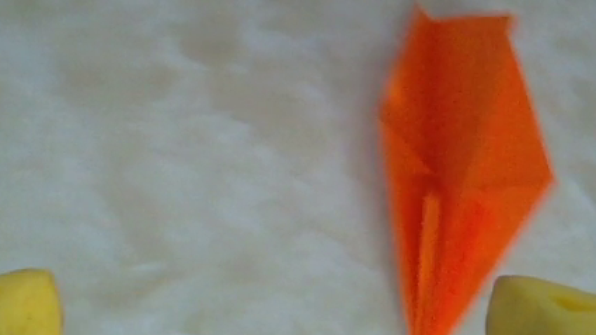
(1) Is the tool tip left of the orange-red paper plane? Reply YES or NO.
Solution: YES
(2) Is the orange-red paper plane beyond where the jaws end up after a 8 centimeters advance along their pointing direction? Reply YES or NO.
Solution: YES
